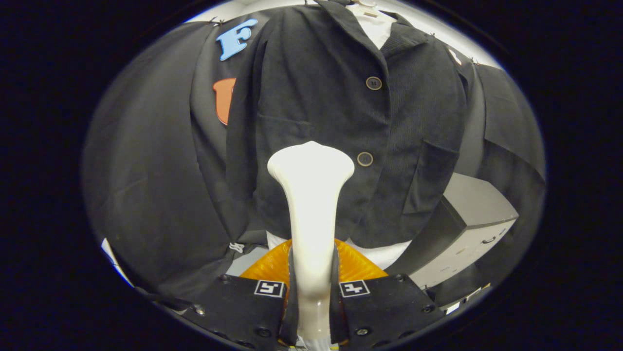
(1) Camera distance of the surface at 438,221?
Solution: Roughly 26.4 centimetres from the viewpoint.
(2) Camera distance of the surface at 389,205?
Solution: Roughly 23.9 centimetres from the viewpoint.
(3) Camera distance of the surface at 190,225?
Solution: Roughly 70.0 centimetres from the viewpoint.
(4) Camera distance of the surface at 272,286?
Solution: Roughly 6.1 centimetres from the viewpoint.
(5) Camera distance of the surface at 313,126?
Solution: Roughly 19.4 centimetres from the viewpoint.
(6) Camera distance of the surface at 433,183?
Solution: Roughly 22.1 centimetres from the viewpoint.
